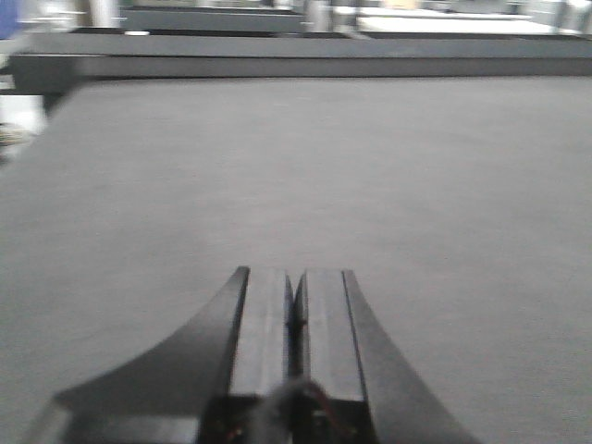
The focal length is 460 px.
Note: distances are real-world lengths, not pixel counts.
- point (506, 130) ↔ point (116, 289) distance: 62 centimeters
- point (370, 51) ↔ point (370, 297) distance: 78 centimeters
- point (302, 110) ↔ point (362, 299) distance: 69 centimeters
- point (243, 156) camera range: 57 centimeters
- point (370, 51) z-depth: 99 centimeters
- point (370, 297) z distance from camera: 33 centimeters
